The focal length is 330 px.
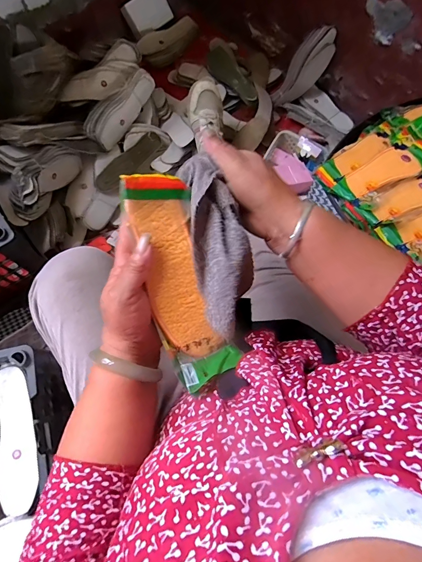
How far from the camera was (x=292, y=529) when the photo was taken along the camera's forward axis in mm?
170

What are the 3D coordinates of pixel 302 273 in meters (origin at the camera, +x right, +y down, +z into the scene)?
(0.092, -0.007, 0.340)

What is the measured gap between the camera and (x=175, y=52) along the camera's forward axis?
3.590 ft

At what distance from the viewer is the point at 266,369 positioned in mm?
291

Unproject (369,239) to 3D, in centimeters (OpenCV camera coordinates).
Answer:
(15.2, -4.0, 32.1)

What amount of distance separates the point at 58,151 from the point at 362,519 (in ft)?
2.927

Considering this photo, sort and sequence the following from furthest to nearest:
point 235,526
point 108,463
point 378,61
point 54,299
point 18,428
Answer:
1. point 378,61
2. point 18,428
3. point 54,299
4. point 108,463
5. point 235,526

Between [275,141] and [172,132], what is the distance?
0.969 ft

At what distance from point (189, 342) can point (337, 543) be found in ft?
0.634

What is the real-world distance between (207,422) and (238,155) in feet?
0.785

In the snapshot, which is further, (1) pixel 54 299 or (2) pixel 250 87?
(2) pixel 250 87

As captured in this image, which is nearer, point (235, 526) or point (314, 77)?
point (235, 526)

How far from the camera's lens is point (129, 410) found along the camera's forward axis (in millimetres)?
303

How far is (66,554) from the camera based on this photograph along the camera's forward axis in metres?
0.251

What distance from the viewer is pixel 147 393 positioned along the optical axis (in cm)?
32.0

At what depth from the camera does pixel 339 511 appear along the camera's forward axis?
0.178m

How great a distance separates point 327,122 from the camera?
1022 millimetres

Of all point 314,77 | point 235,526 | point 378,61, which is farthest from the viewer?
point 314,77

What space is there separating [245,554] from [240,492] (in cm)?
2.7

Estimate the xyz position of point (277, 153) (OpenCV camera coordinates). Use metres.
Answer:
(0.190, -0.369, 0.954)

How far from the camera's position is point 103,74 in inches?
34.73

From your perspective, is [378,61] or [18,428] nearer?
[18,428]

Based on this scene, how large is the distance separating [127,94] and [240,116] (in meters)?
0.376
